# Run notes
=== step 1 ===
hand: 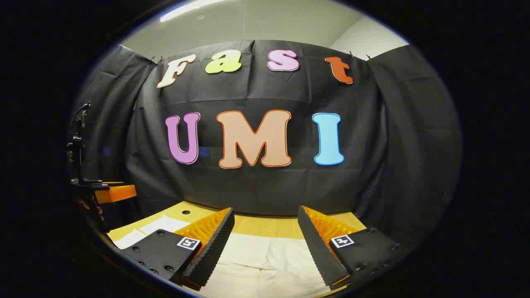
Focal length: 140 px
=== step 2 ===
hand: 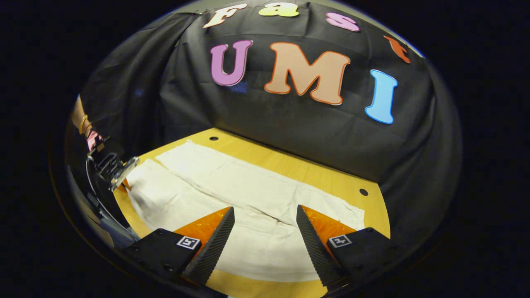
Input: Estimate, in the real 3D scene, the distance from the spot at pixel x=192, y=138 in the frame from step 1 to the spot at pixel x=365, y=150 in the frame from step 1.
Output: 947 mm or so.
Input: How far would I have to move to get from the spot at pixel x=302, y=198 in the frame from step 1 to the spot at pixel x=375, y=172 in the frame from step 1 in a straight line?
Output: I get 496 mm.
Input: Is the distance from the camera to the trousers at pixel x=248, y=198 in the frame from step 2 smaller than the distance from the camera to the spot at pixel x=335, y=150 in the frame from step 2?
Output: Yes
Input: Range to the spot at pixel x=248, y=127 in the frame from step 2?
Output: It's 713 mm away.
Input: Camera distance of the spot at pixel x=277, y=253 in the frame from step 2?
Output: That's 221 mm.
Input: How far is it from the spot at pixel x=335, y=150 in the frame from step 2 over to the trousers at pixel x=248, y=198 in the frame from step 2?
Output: It comes to 470 mm.
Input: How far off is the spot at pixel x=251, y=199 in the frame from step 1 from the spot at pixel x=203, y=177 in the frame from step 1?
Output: 292 mm
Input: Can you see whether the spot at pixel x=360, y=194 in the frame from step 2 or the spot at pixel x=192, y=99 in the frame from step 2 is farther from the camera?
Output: The spot at pixel x=192, y=99 in the frame from step 2 is deeper.
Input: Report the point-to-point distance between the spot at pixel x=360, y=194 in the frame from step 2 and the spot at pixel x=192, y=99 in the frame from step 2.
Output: Close to 1106 mm.
